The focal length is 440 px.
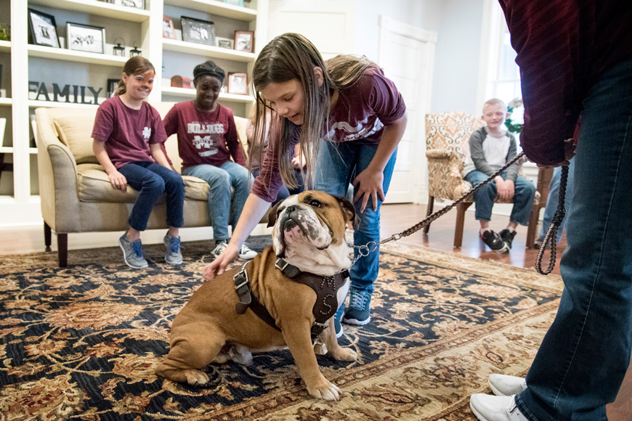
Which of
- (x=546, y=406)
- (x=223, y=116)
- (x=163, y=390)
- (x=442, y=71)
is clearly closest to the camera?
(x=546, y=406)

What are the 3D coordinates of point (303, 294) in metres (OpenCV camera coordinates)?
(-0.03, 0.23, 1.20)

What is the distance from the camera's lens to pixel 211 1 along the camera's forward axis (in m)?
4.61

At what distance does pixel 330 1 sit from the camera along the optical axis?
208 inches

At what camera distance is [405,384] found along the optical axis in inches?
51.4

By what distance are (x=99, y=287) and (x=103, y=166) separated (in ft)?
2.75

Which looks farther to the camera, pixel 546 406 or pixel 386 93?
pixel 386 93

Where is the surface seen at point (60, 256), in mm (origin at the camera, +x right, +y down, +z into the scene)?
(-1408, 254, 2436)

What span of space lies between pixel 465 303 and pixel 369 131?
3.48 feet

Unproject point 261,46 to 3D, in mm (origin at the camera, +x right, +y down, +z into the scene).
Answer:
(-610, -1821, 4910)

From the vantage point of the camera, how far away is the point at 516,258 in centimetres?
327

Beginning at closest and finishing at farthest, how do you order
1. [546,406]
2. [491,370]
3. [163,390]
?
1. [546,406]
2. [163,390]
3. [491,370]

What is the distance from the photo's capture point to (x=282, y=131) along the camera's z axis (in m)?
1.42

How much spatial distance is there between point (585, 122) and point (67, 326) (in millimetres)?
1743

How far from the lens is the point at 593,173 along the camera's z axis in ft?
2.73

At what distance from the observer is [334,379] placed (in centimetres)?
130

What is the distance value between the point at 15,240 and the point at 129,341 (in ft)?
6.98

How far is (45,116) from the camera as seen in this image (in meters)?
2.86

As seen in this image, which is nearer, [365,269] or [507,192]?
[365,269]

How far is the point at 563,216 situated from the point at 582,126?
300 millimetres

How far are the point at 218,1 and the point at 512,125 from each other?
373 centimetres

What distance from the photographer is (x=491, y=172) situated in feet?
12.1

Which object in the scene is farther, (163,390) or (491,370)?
(491,370)
